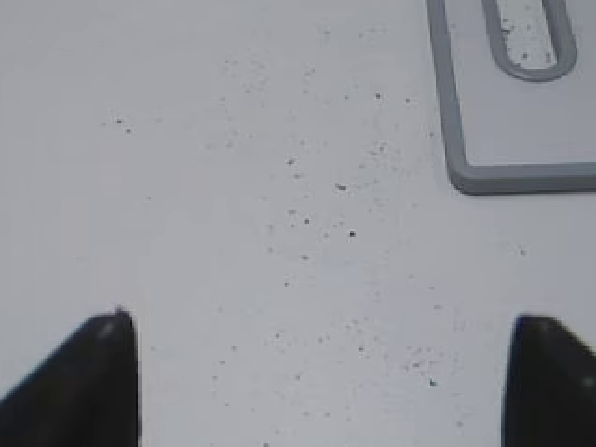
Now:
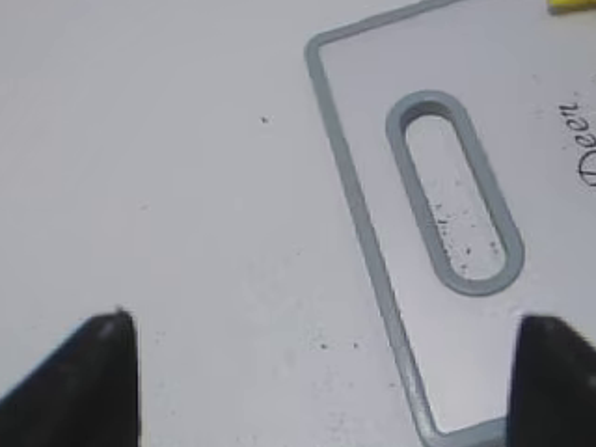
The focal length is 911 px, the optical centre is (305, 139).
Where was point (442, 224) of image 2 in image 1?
[506, 32]
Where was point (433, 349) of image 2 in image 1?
[477, 110]
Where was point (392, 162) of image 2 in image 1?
out of view
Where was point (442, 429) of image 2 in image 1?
[471, 166]
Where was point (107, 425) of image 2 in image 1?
on the gripper
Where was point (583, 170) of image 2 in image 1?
out of view
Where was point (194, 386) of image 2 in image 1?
[256, 99]
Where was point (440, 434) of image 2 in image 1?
[469, 168]
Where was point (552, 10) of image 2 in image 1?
out of view
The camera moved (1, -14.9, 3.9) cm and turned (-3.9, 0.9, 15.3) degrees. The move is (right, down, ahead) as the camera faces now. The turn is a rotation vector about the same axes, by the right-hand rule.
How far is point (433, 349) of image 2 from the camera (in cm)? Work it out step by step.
Same point in image 1: (477, 110)
Lens distortion: small
Corrected for the turn = (477, 110) rotated by (3.9, -0.9, -15.3) degrees = (441, 6)
Shift in y = 6 - 349 = -343 px
Pixels from centre = 6 - 139 = -133 px
Depth = (focal length · move down - pixels from centre · move ahead) / shift = (911 · (-14.9) - (-133) · 3.9) / (-343) = (-13573.9 - (-518.7)) / (-343) = -13055.2 / (-343) = 38.1 cm
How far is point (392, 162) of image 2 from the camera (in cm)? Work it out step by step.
Same point in image 1: out of view, so can't triangulate
Estimated depth ≈ 43.5 cm
